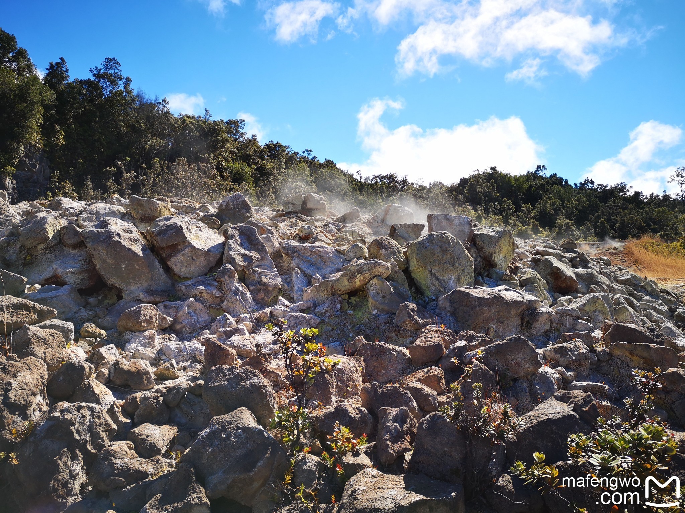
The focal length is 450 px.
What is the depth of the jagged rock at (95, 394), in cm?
361.1
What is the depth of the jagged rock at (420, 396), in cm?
385.7
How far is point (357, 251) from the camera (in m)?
7.250
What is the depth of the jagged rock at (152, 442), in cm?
332.2
